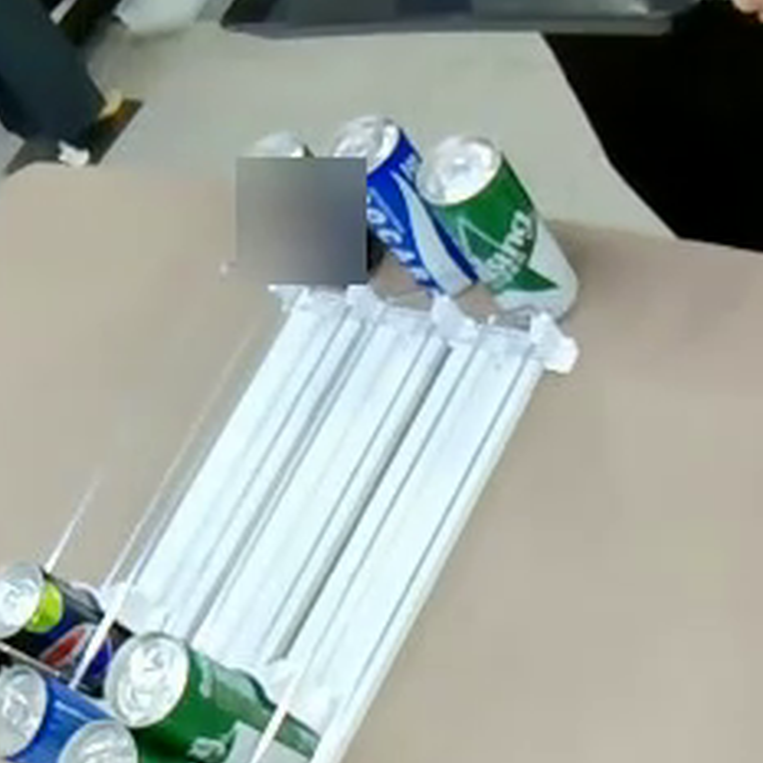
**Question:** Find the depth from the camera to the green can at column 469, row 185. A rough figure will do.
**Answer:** 63 centimetres

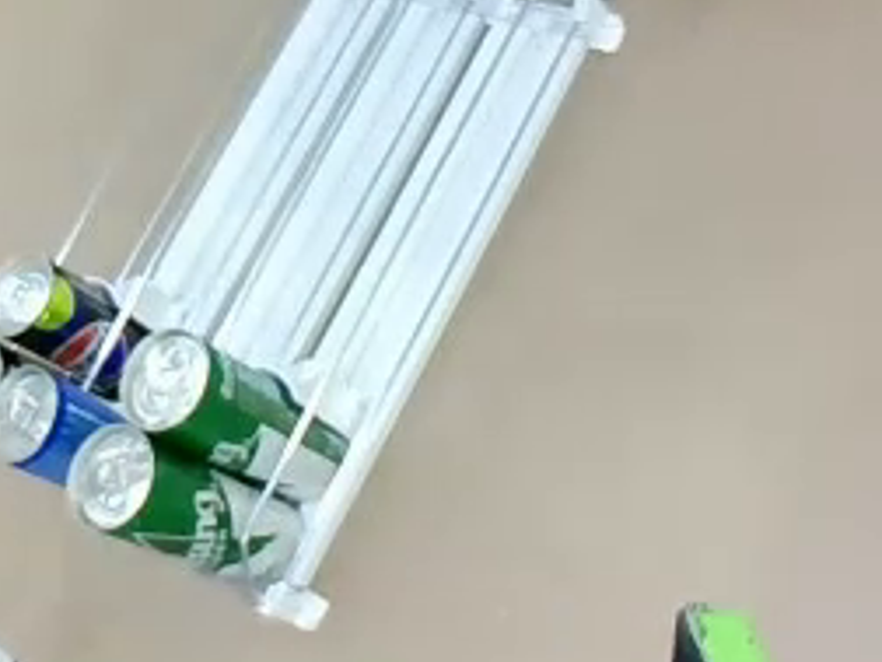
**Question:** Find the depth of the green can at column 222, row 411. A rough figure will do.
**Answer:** 59 centimetres

